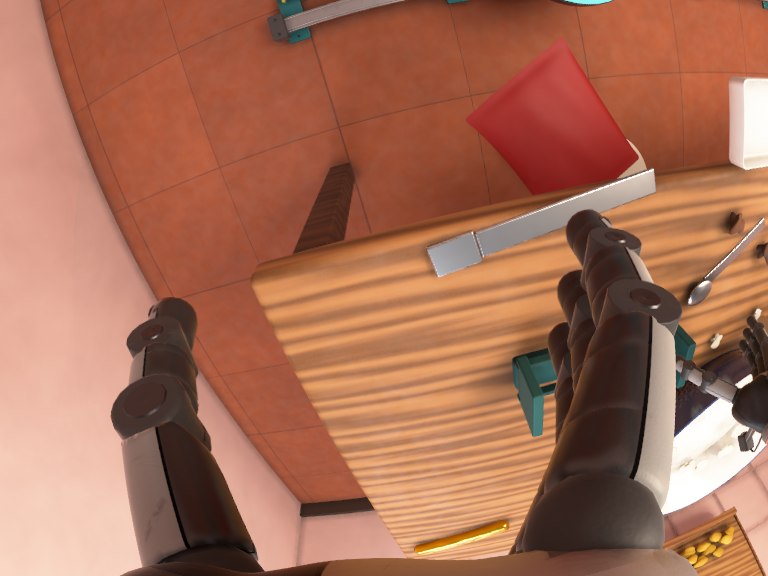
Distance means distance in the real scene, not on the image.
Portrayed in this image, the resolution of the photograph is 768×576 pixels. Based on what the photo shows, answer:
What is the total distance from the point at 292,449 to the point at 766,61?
2685 millimetres

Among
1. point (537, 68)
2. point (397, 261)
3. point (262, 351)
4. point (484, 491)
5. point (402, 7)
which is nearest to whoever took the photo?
point (397, 261)

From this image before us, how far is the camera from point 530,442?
675 millimetres

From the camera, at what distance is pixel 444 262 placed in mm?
471

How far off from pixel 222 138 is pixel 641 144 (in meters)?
1.318

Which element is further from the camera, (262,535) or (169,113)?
(262,535)

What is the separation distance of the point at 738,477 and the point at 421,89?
2328 millimetres

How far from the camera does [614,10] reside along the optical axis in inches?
33.06

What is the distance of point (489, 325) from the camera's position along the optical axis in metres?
0.530

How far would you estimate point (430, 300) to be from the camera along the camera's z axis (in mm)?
507

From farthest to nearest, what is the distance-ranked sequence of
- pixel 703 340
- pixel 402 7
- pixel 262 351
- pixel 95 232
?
pixel 262 351
pixel 95 232
pixel 402 7
pixel 703 340

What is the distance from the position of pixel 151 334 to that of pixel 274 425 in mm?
1711

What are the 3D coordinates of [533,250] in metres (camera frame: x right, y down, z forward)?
(0.188, -0.047, 0.474)

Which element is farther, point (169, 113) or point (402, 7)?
point (169, 113)

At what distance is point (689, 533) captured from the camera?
3.598 feet

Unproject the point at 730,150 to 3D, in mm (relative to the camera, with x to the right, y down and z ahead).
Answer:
(491, -195, 387)

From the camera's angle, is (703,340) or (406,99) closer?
(703,340)

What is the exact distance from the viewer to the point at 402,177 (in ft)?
3.679

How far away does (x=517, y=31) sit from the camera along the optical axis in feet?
2.953

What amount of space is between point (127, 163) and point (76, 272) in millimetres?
385

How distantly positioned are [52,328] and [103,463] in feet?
1.317

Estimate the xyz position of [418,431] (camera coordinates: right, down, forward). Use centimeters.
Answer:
(5.8, 24.3, 64.1)

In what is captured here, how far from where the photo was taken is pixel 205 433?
0.095 m
